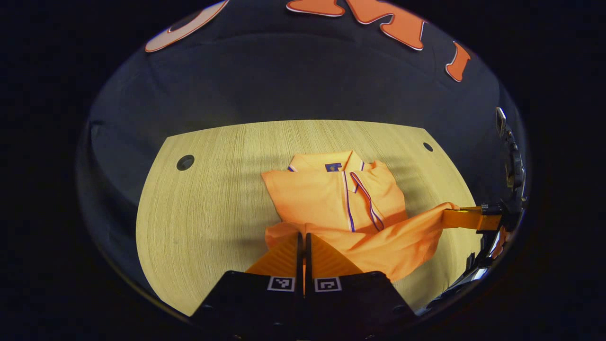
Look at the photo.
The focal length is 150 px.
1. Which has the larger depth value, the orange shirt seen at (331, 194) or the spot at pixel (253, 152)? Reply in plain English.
Looks like the spot at pixel (253, 152).
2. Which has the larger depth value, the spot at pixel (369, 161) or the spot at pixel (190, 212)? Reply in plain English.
Looks like the spot at pixel (369, 161).
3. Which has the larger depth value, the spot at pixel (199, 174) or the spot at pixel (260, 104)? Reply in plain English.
Looks like the spot at pixel (260, 104).
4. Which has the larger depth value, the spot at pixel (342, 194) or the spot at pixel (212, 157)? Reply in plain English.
Looks like the spot at pixel (212, 157).
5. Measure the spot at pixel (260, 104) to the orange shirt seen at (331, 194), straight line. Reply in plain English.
About 12.9in, straight-line.
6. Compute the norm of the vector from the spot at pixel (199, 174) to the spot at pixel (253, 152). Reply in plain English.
Best guess: 6.0in.
